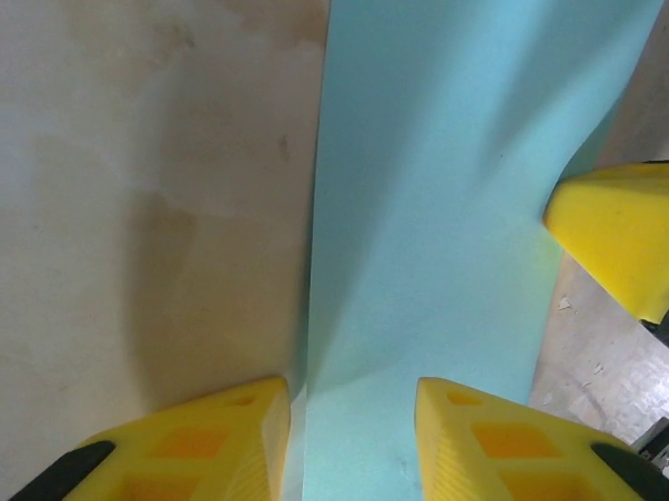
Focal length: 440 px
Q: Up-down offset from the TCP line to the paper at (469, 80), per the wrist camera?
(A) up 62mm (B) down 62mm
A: (A) up 62mm
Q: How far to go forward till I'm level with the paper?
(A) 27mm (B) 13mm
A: (A) 27mm
